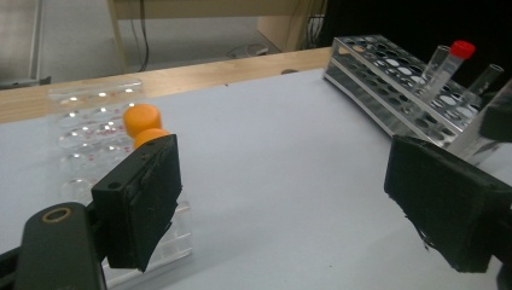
Not the length, the width: how wide is the orange-capped tube @ <141, 116>?
Roughly 2.0 cm
please estimate depth for the red cap @ <463, 48>
Roughly 28.4 cm
